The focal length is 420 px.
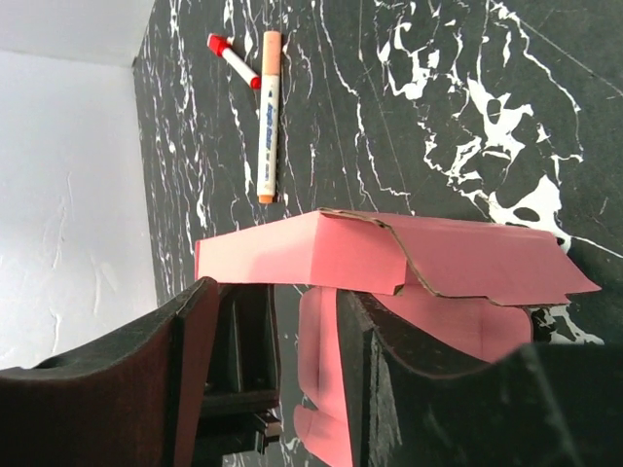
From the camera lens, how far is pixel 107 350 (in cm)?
8.0

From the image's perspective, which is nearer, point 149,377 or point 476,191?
point 149,377

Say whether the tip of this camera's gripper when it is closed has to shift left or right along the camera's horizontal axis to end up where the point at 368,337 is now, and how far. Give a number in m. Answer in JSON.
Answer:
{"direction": "right", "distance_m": 0.025}

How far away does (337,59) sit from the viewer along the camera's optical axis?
9.81 inches

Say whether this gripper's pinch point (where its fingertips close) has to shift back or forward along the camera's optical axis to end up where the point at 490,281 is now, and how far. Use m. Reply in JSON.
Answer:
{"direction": "back", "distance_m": 0.027}

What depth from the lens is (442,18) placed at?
0.611 ft

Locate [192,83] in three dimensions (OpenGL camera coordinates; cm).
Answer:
(-13.5, 17.0, -47.3)

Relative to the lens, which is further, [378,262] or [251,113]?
[251,113]

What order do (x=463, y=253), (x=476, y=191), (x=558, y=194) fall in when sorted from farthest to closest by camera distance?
1. (x=476, y=191)
2. (x=558, y=194)
3. (x=463, y=253)

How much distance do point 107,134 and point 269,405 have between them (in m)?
0.651

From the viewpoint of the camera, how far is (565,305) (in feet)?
0.484

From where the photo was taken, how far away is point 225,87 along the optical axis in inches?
15.39

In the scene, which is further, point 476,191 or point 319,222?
point 476,191

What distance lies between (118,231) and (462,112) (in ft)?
2.080

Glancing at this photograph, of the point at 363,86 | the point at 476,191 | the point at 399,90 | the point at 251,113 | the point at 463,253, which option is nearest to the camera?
the point at 463,253

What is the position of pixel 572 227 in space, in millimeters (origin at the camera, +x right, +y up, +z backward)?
(88, 2, -145)

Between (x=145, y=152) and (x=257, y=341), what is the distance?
542 millimetres

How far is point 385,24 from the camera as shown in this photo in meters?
0.215

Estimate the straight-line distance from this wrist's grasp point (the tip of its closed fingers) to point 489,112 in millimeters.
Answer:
109

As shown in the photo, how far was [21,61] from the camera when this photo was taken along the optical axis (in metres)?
0.679

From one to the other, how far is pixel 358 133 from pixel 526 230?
0.115m

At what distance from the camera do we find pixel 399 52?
0.682ft

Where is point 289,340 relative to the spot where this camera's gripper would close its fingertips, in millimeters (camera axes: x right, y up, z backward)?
(-3, -59, -159)

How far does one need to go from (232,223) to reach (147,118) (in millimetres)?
374

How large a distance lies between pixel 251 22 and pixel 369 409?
1.099 ft

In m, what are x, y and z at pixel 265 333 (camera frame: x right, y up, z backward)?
(-0.027, -0.057, -0.240)

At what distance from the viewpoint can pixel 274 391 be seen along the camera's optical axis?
0.226m
